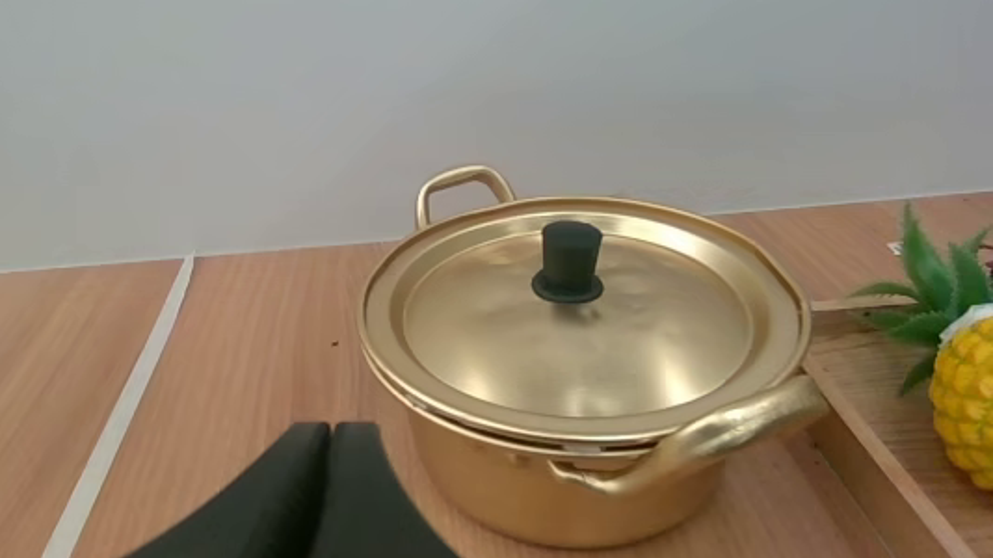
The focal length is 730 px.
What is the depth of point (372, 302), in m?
0.297
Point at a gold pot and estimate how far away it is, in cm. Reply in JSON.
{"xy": [584, 369], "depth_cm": 24.3}
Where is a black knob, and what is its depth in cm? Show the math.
Pixel: (566, 263)
Opposite edges: (567, 220), (567, 304)
Span in the image = 304 - 220 = 84 px
Physical span ≈ 3.2 cm
Depth = focal length * physical span / span in the image = 730 * 3.2 / 84 = 27.8 cm
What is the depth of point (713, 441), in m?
0.195
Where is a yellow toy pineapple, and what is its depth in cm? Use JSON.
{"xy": [966, 376], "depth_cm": 25.3}
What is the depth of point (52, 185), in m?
0.472
